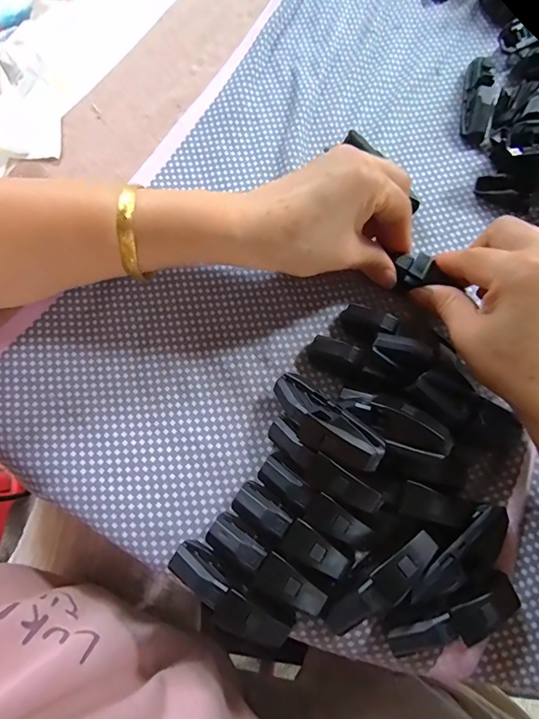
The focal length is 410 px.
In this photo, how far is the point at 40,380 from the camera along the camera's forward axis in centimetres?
25.4

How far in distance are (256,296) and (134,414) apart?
0.358 ft

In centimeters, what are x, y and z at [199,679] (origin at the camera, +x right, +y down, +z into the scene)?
(-4.2, 19.4, 24.7)

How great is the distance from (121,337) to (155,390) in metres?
0.04

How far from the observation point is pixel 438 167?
0.31 metres

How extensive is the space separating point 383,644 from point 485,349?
0.17 m

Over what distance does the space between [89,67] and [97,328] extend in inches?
8.65

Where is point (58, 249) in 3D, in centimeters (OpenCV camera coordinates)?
(-11.4, -5.9, 22.0)

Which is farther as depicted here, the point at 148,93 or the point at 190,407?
the point at 148,93

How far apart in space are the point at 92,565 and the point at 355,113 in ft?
1.33

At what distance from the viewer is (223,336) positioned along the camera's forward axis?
265 millimetres

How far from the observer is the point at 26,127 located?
29.7 centimetres

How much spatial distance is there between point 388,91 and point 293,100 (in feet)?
0.26

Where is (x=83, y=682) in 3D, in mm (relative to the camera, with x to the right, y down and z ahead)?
(-91, 157, 199)

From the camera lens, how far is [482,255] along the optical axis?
8.65 inches

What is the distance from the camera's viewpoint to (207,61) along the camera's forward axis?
331mm

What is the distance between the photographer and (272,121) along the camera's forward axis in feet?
1.03

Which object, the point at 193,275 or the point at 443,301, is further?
the point at 193,275

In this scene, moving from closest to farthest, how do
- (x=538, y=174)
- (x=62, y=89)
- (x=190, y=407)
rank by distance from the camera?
1. (x=190, y=407)
2. (x=538, y=174)
3. (x=62, y=89)

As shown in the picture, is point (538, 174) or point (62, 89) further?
point (62, 89)

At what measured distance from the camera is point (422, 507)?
0.711 feet

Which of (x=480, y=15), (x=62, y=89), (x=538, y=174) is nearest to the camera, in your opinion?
(x=538, y=174)

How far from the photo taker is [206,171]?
302 millimetres
